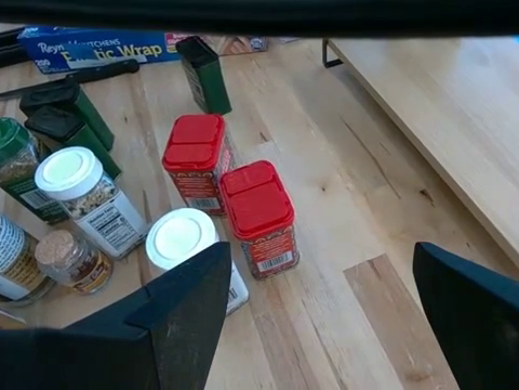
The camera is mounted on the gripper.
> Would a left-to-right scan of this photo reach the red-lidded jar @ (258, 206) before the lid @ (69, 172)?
no
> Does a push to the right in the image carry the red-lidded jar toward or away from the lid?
away from
